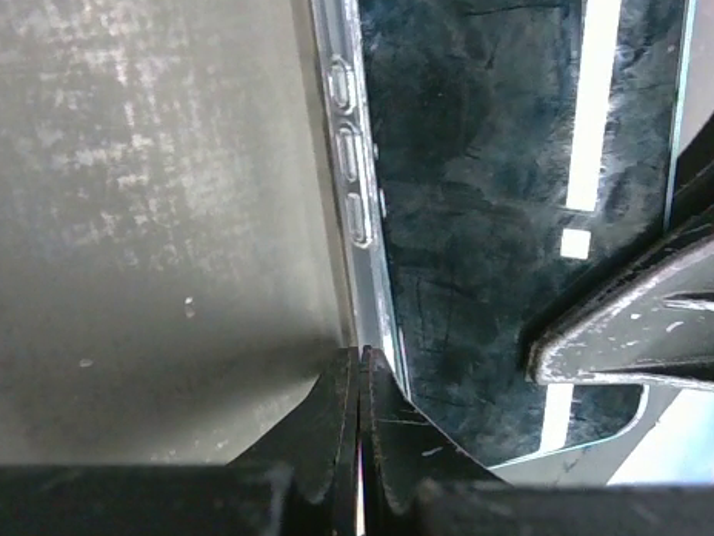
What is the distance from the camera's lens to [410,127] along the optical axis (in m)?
0.130

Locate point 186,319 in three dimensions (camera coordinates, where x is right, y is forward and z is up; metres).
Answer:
(-0.033, 0.115, -0.010)

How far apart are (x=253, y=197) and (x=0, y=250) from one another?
1.79 inches

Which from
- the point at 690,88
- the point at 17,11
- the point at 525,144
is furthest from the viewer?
the point at 690,88

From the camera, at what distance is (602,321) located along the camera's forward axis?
148 millimetres

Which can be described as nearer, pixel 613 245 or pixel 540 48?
pixel 540 48

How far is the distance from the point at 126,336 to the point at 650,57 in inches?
4.89

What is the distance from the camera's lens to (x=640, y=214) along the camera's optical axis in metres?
0.146

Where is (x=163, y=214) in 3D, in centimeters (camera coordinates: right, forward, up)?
(-3.4, 10.5, 0.9)

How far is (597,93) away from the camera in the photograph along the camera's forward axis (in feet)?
0.437

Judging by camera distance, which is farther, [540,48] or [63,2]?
[540,48]

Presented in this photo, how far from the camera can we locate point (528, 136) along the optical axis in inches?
5.30

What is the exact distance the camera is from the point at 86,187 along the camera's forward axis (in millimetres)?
95

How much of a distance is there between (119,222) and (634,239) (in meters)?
0.119

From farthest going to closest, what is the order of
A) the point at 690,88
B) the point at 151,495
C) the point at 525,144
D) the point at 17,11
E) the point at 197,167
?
the point at 690,88 → the point at 525,144 → the point at 197,167 → the point at 17,11 → the point at 151,495

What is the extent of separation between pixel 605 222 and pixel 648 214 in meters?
0.011

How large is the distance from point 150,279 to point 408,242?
60 millimetres

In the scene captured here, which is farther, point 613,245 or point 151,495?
point 613,245

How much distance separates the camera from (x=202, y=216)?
0.365 feet

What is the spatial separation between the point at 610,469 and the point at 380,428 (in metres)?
0.297

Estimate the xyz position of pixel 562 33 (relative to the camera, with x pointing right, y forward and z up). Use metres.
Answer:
(0.043, 0.127, 0.049)

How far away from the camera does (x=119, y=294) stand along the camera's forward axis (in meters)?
0.104

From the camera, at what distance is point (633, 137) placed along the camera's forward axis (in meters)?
0.138
